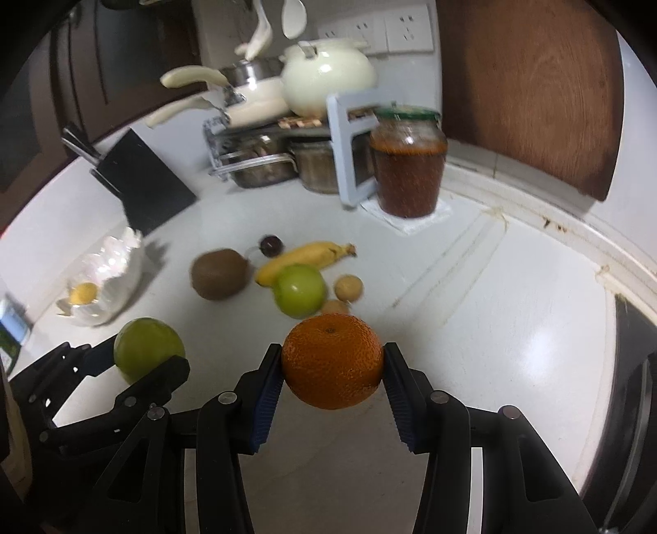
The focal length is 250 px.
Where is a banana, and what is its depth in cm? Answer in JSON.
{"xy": [320, 254], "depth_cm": 25.9}
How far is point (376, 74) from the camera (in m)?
0.294
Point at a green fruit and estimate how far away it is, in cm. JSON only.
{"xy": [299, 288], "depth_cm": 20.8}
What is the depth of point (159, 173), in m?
0.393
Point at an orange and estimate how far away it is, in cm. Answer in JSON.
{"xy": [331, 358], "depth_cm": 9.7}
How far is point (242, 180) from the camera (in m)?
0.475
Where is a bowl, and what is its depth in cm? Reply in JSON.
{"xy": [124, 268], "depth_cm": 25.0}
